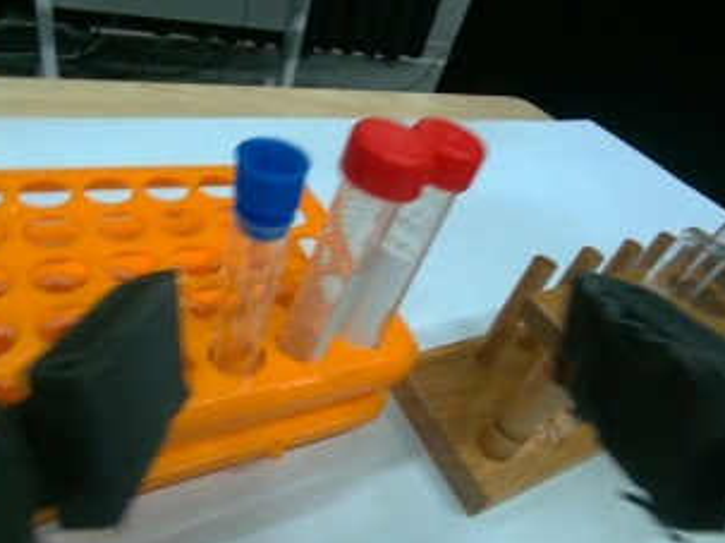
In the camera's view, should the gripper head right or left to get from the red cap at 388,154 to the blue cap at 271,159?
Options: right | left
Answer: left
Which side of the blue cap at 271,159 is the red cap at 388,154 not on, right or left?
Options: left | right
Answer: left
